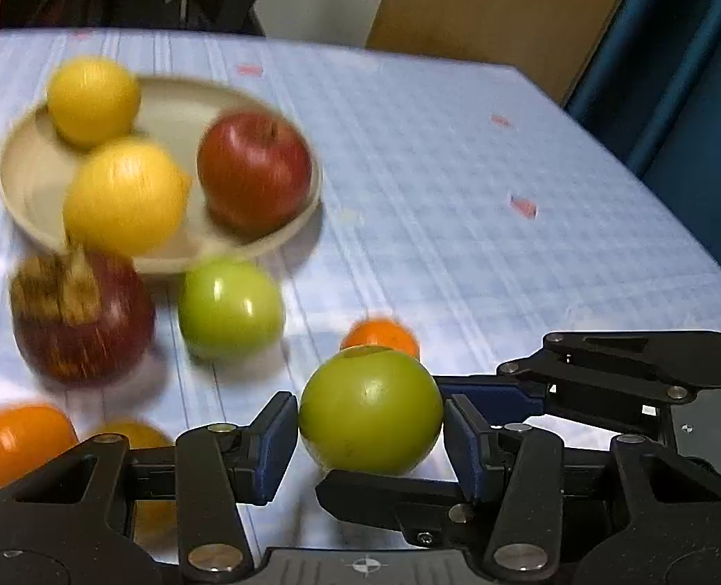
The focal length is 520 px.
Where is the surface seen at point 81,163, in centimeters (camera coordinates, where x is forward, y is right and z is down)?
(27.5, -16.8, -7.7)

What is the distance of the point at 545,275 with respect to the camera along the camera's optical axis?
0.347 meters

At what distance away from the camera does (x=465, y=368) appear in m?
0.266

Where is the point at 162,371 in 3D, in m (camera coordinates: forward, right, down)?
(0.210, -0.085, 0.034)

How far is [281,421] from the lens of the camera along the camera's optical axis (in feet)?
0.416

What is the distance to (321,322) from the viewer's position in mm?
259

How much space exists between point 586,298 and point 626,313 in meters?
0.038

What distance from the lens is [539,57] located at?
642 mm

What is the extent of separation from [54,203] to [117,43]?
256 mm

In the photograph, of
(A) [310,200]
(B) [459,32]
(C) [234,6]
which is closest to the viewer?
(A) [310,200]

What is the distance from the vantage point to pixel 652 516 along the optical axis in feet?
0.210

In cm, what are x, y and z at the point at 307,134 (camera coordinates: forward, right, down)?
(38.4, -4.1, -12.0)

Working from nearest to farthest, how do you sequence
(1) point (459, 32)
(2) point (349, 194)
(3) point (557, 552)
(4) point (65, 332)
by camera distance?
(3) point (557, 552) → (4) point (65, 332) → (2) point (349, 194) → (1) point (459, 32)

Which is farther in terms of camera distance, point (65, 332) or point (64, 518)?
point (65, 332)

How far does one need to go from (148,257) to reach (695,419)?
0.242m

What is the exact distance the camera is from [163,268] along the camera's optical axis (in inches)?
8.48

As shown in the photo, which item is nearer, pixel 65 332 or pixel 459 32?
pixel 65 332

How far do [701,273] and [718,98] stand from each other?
0.237 meters

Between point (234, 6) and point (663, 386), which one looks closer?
point (663, 386)

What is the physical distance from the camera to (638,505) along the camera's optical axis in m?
0.068

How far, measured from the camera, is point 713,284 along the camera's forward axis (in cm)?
44.3

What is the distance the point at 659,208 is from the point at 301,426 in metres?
0.534

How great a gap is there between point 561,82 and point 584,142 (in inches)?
5.88
